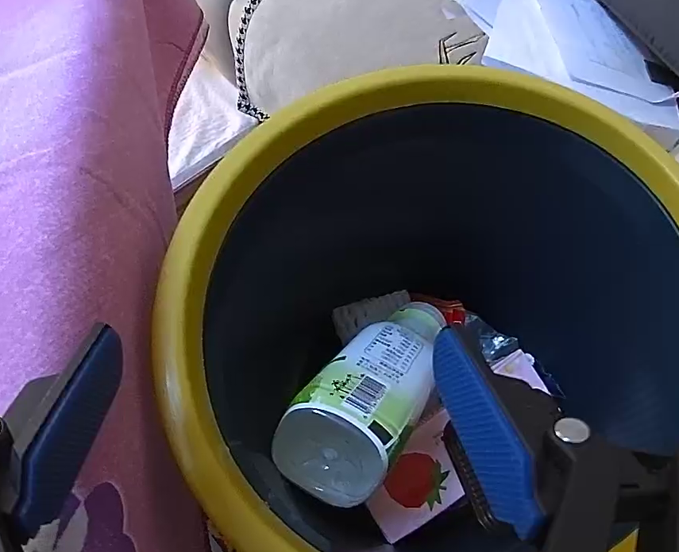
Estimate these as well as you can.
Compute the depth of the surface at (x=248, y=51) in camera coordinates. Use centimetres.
67 cm.
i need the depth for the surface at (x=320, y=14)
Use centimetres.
58 cm.
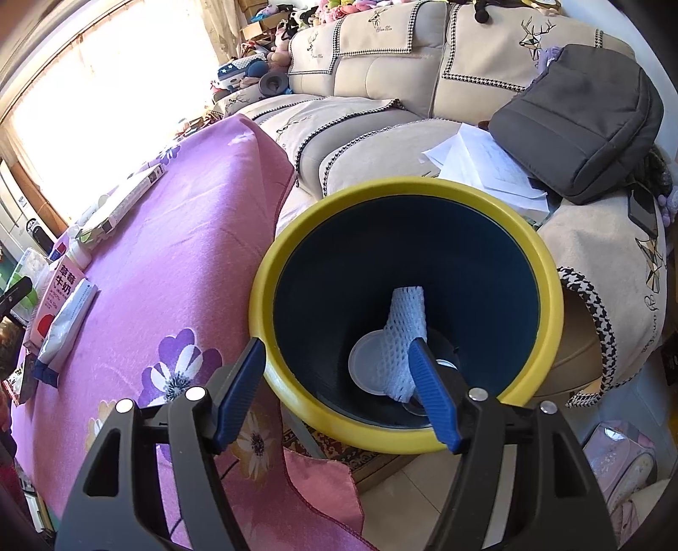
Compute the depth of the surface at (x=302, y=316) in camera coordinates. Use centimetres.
24 cm.
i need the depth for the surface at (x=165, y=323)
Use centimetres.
14 cm.
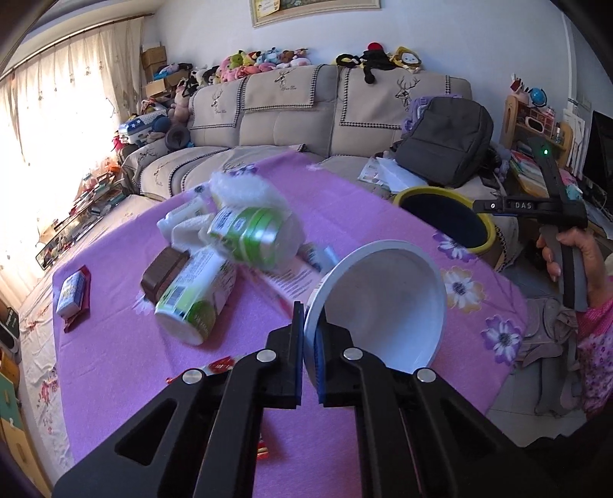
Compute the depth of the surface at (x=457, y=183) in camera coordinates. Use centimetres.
66 cm.
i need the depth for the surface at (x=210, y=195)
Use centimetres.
42 cm.
